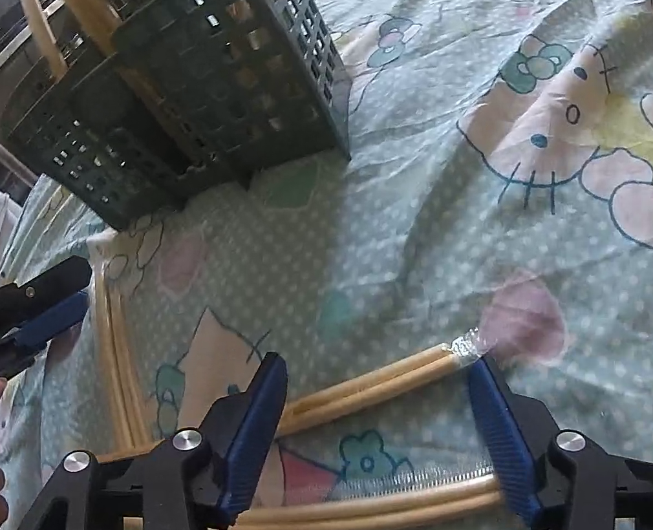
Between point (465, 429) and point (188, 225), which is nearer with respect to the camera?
point (465, 429)

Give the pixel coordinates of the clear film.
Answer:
(465, 343)

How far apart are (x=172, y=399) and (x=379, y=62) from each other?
0.671 ft

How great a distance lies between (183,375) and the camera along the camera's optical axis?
161mm

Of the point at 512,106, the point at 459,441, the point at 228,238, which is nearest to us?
the point at 459,441

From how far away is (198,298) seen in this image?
0.577 feet

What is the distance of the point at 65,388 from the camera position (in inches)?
7.87

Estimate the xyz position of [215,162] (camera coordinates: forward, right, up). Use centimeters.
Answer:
(19.7, -5.9, 5.3)

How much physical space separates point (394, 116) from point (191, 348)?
0.140 metres

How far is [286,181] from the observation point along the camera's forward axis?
7.37 inches

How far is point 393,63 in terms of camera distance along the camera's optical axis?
0.199 m

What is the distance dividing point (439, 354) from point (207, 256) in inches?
4.70

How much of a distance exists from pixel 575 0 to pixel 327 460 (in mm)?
273

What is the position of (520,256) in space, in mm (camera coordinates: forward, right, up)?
(121, 64, 3)

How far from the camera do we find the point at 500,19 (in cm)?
18.2

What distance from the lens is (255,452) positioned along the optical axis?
8.9cm

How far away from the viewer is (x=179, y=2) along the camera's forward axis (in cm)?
11.4

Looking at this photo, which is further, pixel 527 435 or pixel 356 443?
pixel 356 443
